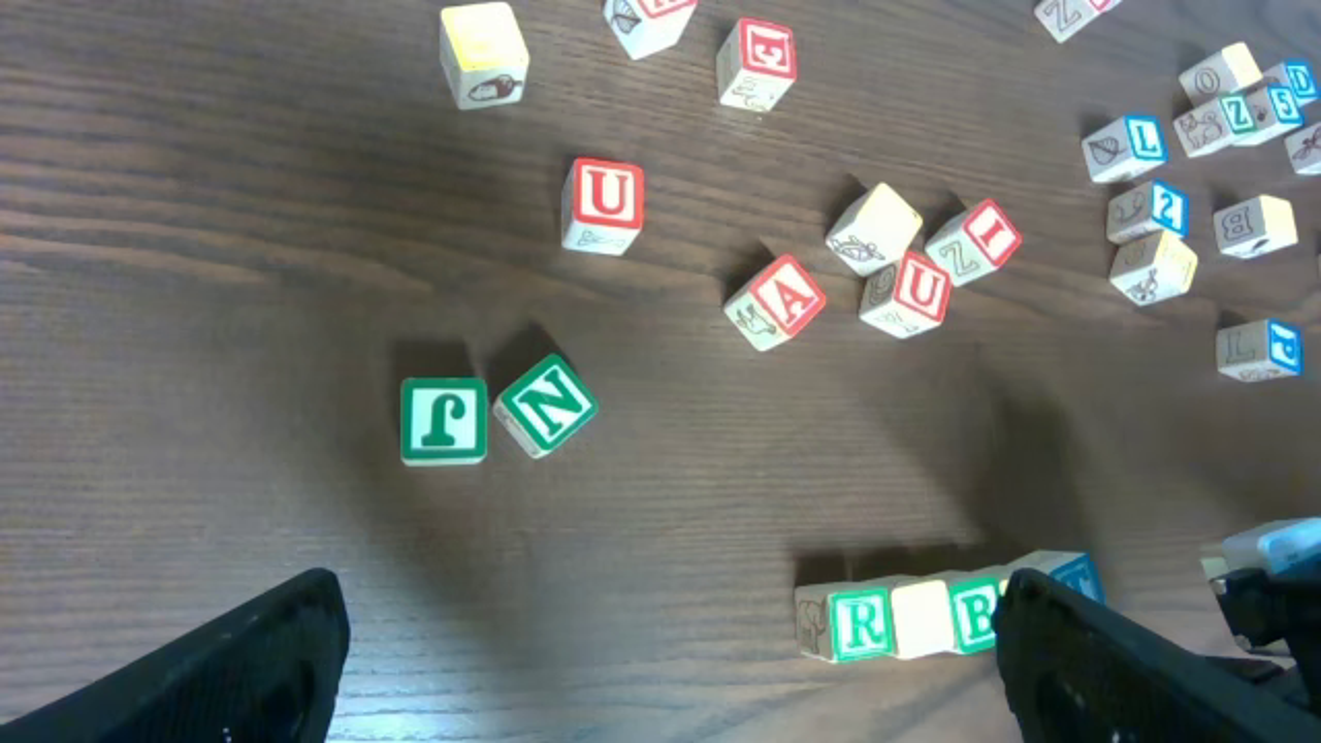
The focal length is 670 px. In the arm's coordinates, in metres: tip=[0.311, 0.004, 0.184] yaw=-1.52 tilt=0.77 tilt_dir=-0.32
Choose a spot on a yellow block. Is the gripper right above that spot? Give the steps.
Yellow block: at (475, 38)
Going straight down, the gripper lands at: (505, 564)
Gap right in the image ≈ -0.031 m
Gap up in the image ≈ 0.215 m
Image right, in the arm's axes = (cos(yaw), sin(yaw)) = (cos(-1.52), sin(-1.52)) = (0.051, -0.999)
Image up, in the arm's axes = (-sin(yaw), cos(yaw)) = (0.999, 0.051)
Move = gap right * image right + gap up * image up = -0.031 * (0.051, -0.999) + 0.215 * (0.999, 0.051) = (0.213, 0.042) m
Goal = tip + move = (0.311, 0.004) + (0.213, 0.042) = (0.524, 0.046) m
Distance to move = sqrt(0.213^2 + 0.042^2) = 0.217 m
Lined up (within 0.02 m)? 0.217 >= 0.02, so no
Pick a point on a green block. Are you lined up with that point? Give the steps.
Green block: at (442, 422)
Going straight down, the gripper lands at: (505, 564)
Gap right in the image ≈ -0.029 m
Gap up in the image ≈ 0.052 m
Image right, in the arm's axes = (cos(yaw), sin(yaw)) = (cos(-1.52), sin(-1.52)) = (0.051, -0.999)
Image up, in the arm's axes = (-sin(yaw), cos(yaw)) = (0.999, 0.051)
Move = gap right * image right + gap up * image up = -0.029 * (0.051, -0.999) + 0.052 * (0.999, 0.051) = (0.050, 0.032) m
Goal = tip + move = (0.311, 0.004) + (0.050, 0.032) = (0.361, 0.036) m
Distance to move = sqrt(0.050^2 + 0.032^2) = 0.059 m
Lined up (within 0.02 m)? 0.059 >= 0.02, so no
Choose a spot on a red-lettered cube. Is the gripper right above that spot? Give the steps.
Red-lettered cube: at (603, 199)
Going straight down, the gripper lands at: (505, 564)
Gap right in the image ≈ 0.028 m
Gap up in the image ≈ 0.152 m
Image right, in the arm's axes = (cos(yaw), sin(yaw)) = (cos(-1.52), sin(-1.52)) = (0.051, -0.999)
Image up, in the arm's axes = (-sin(yaw), cos(yaw)) = (0.999, 0.051)
Move = gap right * image right + gap up * image up = 0.028 * (0.051, -0.999) + 0.152 * (0.999, 0.051) = (0.153, -0.020) m
Goal = tip + move = (0.311, 0.004) + (0.153, -0.020) = (0.464, -0.016) m
Distance to move = sqrt(0.153^2 + (-0.020)^2) = 0.154 m
Lined up (within 0.02 m)? 0.154 >= 0.02, so no
